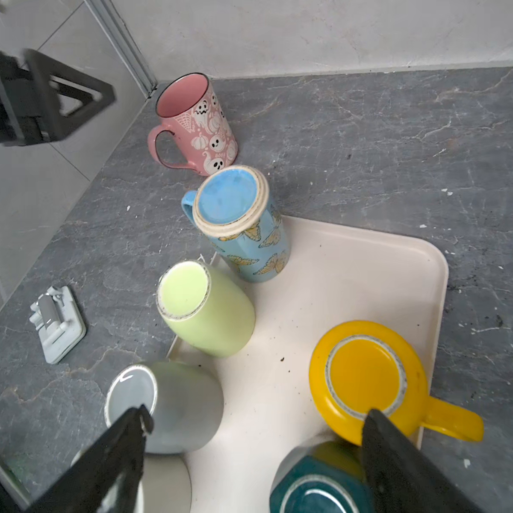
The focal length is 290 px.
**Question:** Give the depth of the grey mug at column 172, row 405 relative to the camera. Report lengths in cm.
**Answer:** Its depth is about 24.7 centimetres.

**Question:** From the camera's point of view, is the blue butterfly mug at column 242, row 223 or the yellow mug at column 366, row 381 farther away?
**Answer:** My answer is the blue butterfly mug.

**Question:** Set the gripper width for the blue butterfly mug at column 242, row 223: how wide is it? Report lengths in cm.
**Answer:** About 7.2 centimetres across.

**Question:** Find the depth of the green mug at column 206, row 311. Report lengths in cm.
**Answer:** About 26.4 centimetres from the camera.

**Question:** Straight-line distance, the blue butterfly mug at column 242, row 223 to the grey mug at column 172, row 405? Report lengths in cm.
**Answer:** The distance is about 16.2 centimetres.

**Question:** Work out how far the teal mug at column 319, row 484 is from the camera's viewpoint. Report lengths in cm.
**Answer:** 16.7 centimetres, roughly.

